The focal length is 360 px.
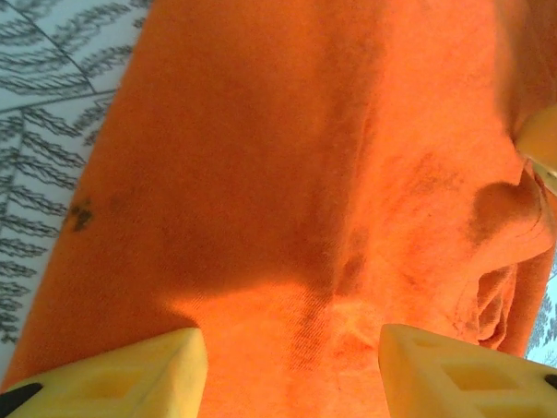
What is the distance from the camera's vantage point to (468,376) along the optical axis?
2.78 inches

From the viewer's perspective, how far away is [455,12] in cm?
11.4

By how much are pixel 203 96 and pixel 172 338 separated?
0.179 ft

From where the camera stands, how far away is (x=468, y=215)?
5.39 inches

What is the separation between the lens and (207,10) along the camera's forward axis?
0.07 metres

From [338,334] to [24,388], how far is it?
0.08 m

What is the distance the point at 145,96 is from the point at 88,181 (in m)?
0.02

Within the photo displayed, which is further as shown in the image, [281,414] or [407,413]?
[281,414]

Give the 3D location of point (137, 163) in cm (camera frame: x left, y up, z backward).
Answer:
(2.9, 0.9, -7.5)

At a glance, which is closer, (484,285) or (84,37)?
(84,37)

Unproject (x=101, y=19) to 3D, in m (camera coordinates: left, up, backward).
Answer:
(0.033, 0.036, -0.068)

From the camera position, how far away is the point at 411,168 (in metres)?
0.12

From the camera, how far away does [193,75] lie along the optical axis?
7.7cm

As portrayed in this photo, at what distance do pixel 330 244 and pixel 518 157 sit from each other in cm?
10.4

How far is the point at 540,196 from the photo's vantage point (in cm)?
15.4

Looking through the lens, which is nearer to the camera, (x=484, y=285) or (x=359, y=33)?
(x=359, y=33)

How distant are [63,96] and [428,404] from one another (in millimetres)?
86

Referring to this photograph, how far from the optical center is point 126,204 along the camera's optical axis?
0.07 meters

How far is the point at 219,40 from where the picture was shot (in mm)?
78

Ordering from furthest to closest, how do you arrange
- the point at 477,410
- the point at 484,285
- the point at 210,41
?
the point at 484,285 → the point at 210,41 → the point at 477,410

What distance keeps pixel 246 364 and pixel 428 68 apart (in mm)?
105

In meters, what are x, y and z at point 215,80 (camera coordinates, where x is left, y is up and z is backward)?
(0.014, 0.028, -0.080)

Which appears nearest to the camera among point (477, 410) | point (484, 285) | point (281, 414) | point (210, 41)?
point (477, 410)
